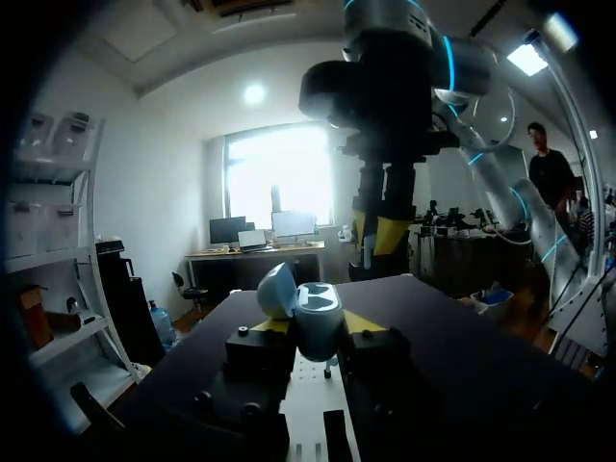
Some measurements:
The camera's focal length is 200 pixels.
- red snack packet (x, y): not in the image
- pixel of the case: 310,310
